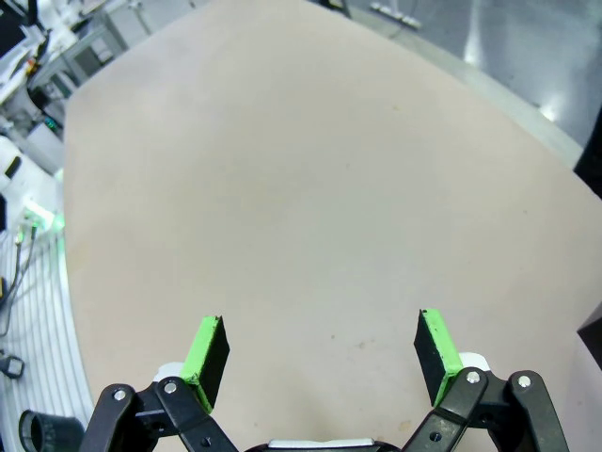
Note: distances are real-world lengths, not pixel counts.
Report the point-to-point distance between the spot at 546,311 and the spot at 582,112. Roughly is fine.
1905 millimeters
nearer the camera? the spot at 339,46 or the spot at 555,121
the spot at 339,46
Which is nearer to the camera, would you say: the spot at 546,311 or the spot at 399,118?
the spot at 546,311
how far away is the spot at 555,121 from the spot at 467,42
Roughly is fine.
809 millimeters
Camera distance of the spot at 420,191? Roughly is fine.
336 millimeters
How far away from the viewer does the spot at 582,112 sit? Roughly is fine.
1358 millimeters
